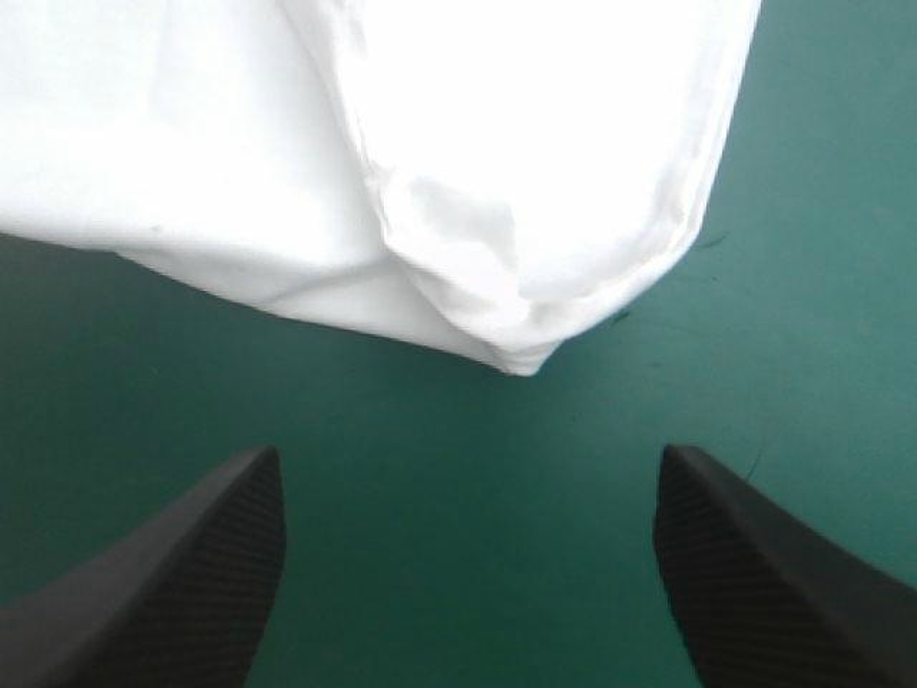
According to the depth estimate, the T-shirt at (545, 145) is 196 millimetres from the camera.
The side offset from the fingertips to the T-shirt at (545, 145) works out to 23 millimetres to the right.
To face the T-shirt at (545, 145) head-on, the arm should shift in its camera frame up.
